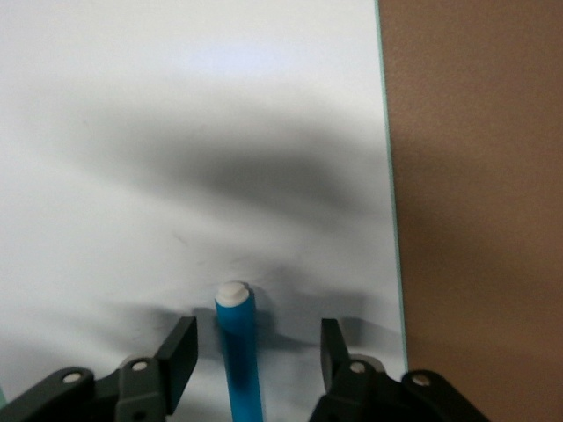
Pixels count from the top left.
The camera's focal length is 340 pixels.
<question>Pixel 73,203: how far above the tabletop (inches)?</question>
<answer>approximately 0 in</answer>
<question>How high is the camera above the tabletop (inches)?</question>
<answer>approximately 6 in</answer>
